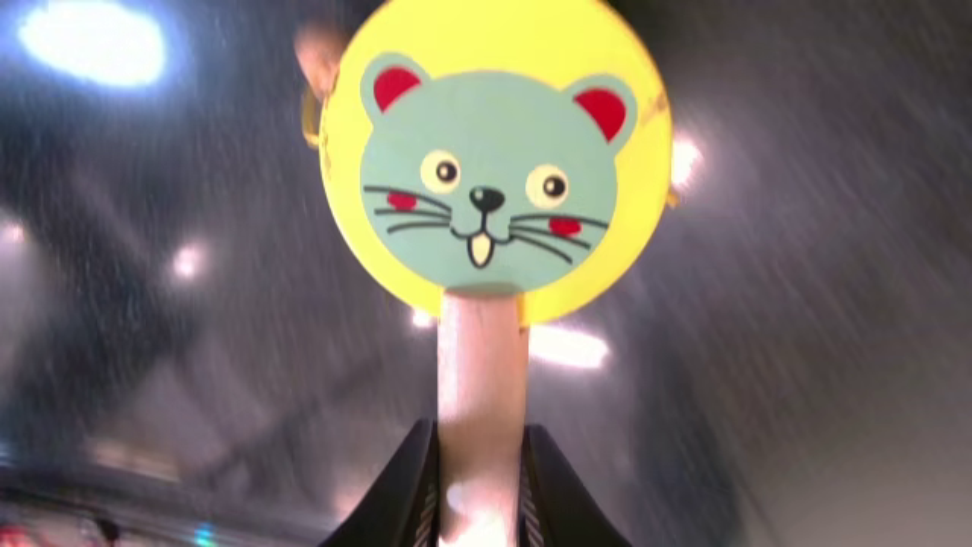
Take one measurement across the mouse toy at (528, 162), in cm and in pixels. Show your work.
Actual span ≈ 5.4 cm
Edges: (321, 162), (670, 162)
Apparent span = 670 − 321 = 349 px
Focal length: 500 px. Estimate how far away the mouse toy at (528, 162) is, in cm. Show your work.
Depth = focal length × actual span ÷ apparent span = 500 × 5.4 ÷ 349 = 7.7 cm
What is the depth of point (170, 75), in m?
0.12
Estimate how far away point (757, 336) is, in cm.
15.3
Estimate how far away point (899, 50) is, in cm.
10.2
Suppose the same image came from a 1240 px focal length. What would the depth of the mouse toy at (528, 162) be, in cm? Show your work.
Depth = focal length × actual span ÷ apparent span = 1240 × 5.4 ÷ 349 = 19.2 cm
